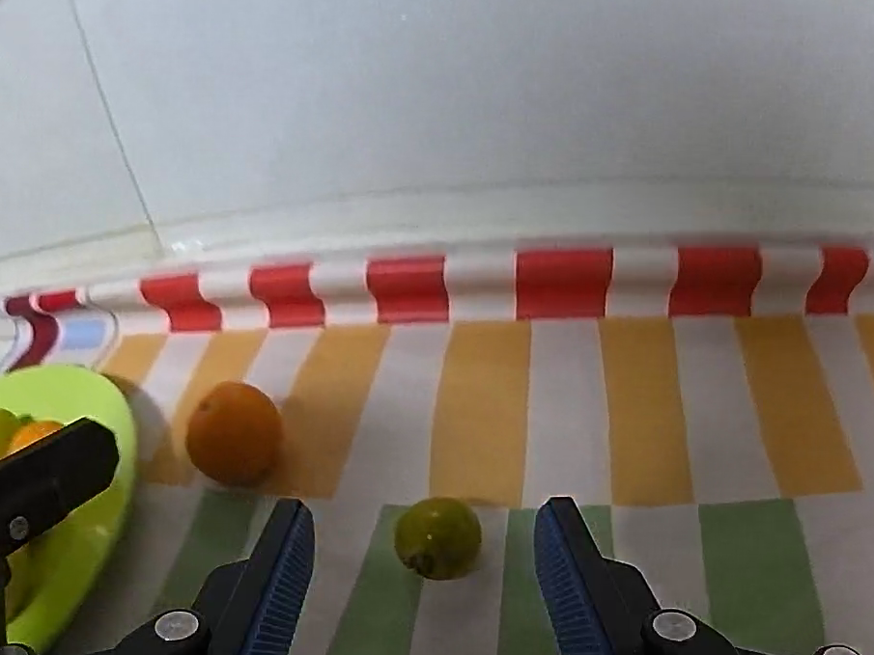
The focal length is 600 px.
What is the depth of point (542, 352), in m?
0.270
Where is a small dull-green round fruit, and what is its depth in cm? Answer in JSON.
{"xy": [437, 534], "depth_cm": 18.1}
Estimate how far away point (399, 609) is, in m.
0.184
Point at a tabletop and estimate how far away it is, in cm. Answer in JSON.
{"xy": [753, 421], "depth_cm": 21.5}
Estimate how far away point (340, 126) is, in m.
0.264
